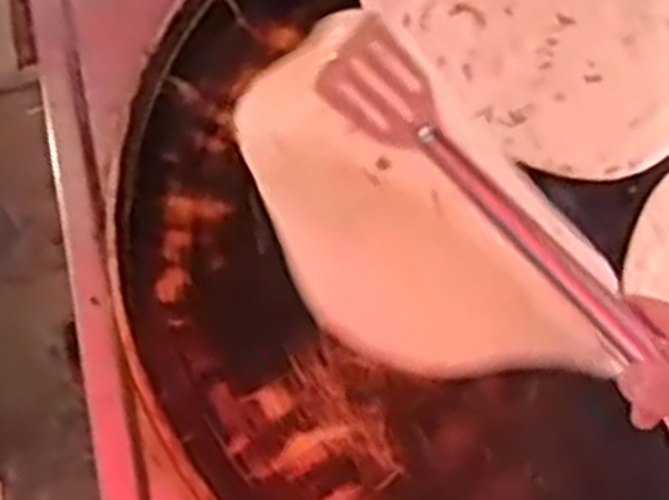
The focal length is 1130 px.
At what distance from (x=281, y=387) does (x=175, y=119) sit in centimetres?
18.5

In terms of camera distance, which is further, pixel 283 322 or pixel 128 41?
pixel 128 41

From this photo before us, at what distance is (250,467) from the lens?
0.616 m

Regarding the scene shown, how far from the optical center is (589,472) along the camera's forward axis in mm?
613

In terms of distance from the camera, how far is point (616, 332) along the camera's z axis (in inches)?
18.99

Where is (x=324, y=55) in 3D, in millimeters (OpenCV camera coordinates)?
(-5, -93, 540)

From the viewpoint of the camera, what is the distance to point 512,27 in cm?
72.0

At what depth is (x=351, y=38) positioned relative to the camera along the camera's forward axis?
0.532 m

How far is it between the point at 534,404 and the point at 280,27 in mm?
292

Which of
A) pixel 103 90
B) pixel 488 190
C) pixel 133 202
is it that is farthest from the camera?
pixel 103 90

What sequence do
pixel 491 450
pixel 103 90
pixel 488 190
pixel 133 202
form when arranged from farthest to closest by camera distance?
pixel 103 90, pixel 133 202, pixel 491 450, pixel 488 190

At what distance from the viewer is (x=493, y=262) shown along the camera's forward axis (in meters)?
0.526

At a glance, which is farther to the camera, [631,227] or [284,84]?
[631,227]

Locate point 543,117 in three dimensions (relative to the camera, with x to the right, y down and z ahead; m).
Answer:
(0.131, -0.083, 0.701)

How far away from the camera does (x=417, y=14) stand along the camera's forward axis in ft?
2.372

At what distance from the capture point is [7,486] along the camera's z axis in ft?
4.349

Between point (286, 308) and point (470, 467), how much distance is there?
0.456 feet

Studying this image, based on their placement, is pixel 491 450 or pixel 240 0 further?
pixel 240 0

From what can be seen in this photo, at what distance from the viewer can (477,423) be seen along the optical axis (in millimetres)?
624

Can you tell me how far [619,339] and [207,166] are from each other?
300 millimetres

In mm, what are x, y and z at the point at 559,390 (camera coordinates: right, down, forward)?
(125, 78, 622)

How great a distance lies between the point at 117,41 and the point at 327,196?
0.263 m

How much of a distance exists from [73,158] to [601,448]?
14.85 inches
